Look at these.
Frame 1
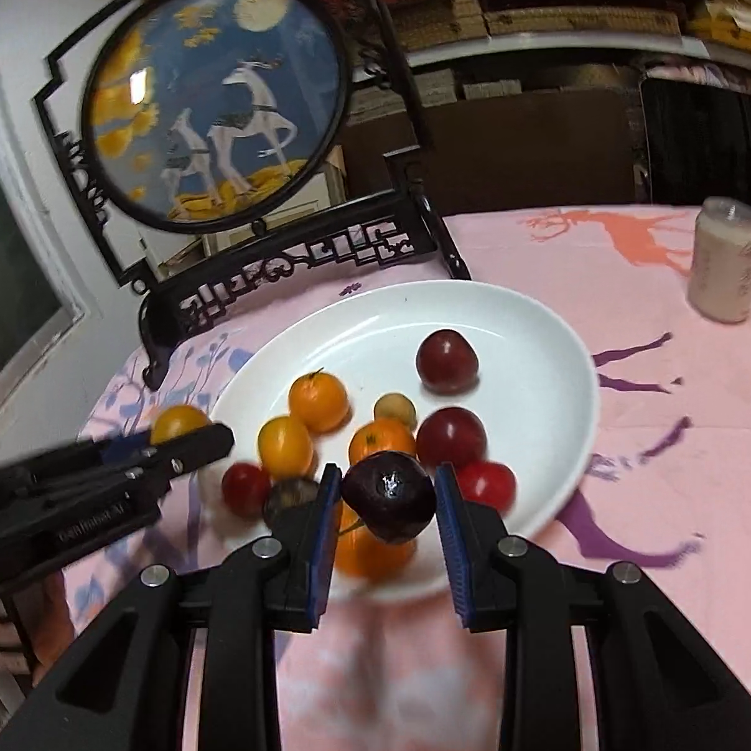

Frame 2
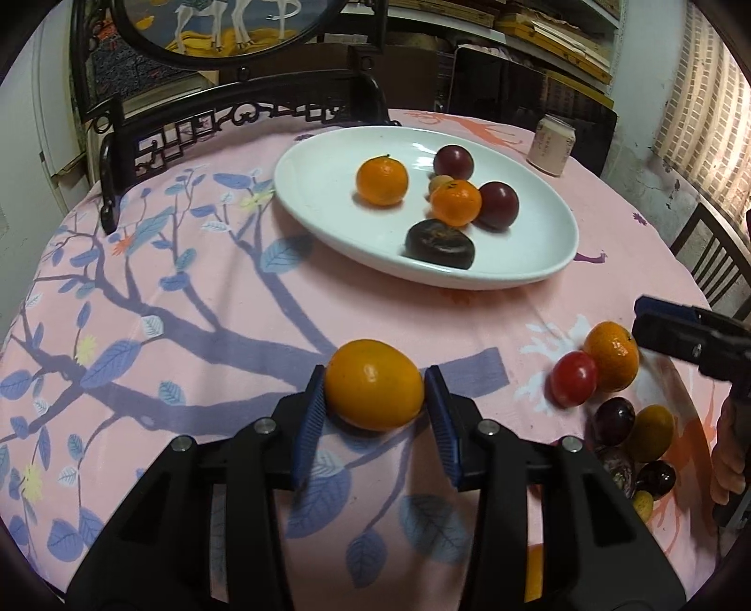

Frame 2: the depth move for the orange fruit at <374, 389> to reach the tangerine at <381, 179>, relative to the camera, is farther
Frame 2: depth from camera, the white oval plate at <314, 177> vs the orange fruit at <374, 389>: farther
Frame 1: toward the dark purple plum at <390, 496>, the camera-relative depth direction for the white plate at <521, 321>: closer
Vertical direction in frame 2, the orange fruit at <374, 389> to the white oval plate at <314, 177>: up.
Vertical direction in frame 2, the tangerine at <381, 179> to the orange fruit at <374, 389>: down.
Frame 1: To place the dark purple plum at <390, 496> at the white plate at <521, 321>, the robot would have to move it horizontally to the right in the image.
